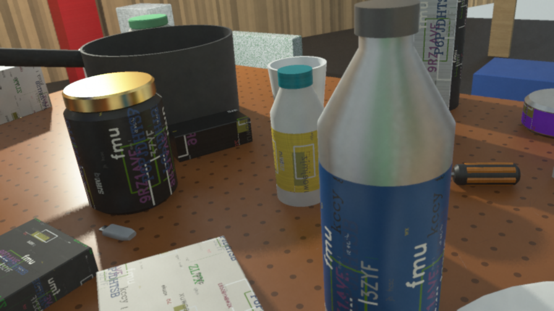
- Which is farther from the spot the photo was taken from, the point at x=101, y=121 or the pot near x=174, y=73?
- the pot near x=174, y=73
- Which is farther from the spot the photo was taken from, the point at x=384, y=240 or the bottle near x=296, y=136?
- the bottle near x=296, y=136
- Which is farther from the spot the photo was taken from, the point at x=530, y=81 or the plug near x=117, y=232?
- the point at x=530, y=81
